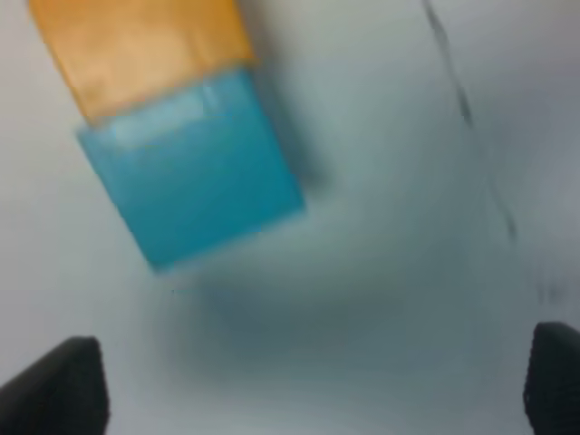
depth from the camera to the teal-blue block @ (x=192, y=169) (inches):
5
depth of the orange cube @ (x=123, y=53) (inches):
5
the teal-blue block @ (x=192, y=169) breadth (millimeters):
41
